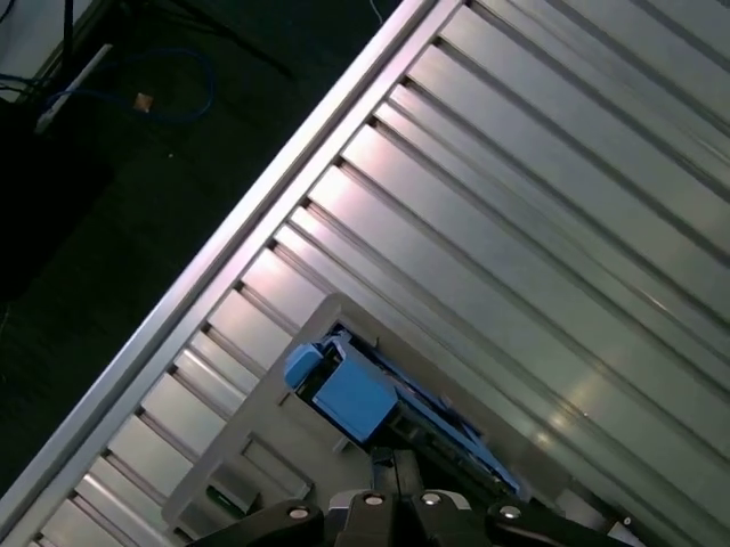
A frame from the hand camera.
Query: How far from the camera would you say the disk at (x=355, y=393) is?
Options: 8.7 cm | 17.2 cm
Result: 17.2 cm
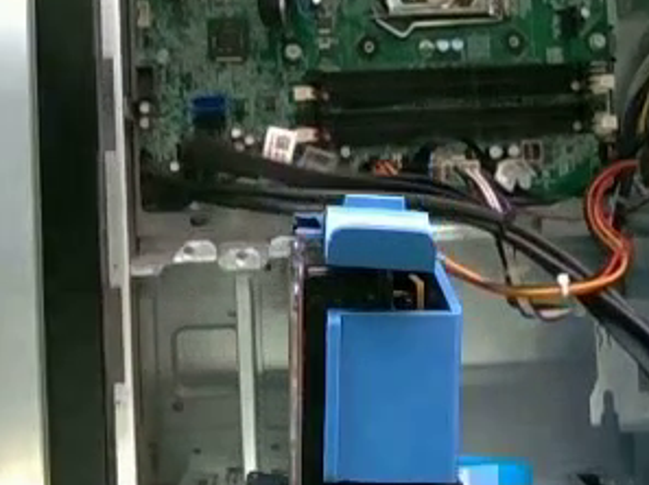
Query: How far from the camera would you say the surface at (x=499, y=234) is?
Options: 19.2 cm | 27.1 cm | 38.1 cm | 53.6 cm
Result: 38.1 cm
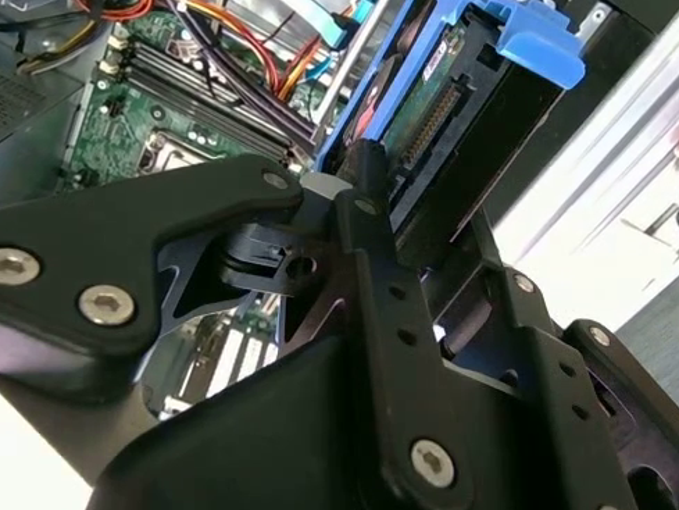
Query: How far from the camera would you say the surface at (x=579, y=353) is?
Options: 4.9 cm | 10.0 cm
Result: 10.0 cm
